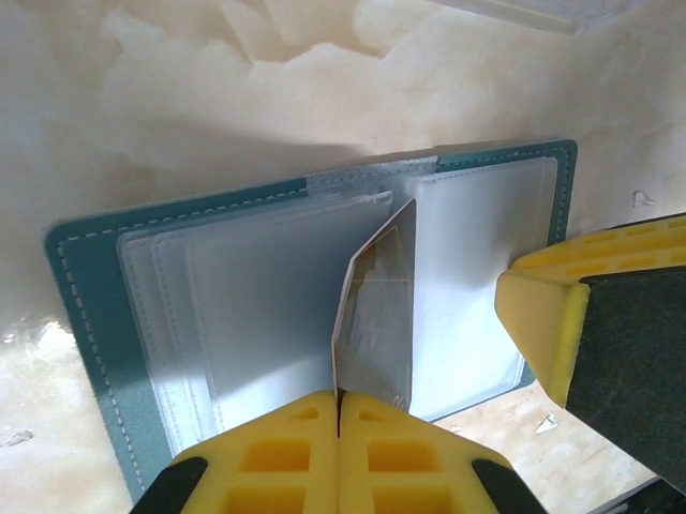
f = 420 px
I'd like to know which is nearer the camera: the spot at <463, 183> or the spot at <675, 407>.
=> The spot at <675, 407>.
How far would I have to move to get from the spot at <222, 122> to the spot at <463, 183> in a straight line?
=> 0.073 m.
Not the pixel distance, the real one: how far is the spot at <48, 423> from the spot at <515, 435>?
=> 0.192 m.
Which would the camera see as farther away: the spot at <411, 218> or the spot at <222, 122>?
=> The spot at <411, 218>.
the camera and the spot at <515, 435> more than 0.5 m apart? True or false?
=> False.
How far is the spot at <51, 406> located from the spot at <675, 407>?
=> 0.150 m.
